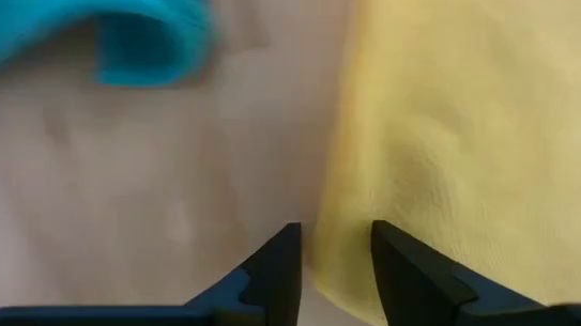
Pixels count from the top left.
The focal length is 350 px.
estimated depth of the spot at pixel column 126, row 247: 10.1 cm
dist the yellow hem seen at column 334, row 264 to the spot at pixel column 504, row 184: 6.0 cm
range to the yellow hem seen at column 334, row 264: 10.3 cm
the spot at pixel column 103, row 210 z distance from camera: 10.0 cm
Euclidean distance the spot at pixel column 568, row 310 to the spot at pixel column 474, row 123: 8.1 cm
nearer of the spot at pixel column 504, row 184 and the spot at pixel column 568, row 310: the spot at pixel column 568, row 310
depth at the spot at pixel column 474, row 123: 10.5 cm
